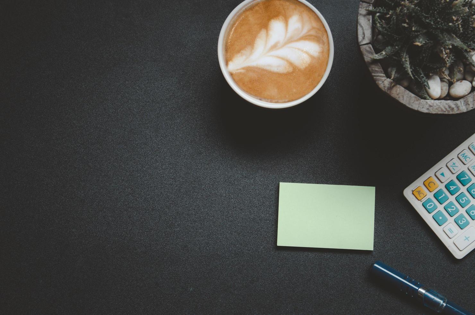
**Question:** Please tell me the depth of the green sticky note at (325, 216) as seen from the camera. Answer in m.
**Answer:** That's 0.39 m.

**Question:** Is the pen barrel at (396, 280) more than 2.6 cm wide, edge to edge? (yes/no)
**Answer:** No.

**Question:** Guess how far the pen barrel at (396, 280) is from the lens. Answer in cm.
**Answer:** The camera is 38 cm from the pen barrel at (396, 280).

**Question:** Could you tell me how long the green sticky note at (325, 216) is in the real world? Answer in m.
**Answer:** Roughly 0.08 m.

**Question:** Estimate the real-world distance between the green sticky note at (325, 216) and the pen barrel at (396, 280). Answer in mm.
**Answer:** It comes to 73 mm.

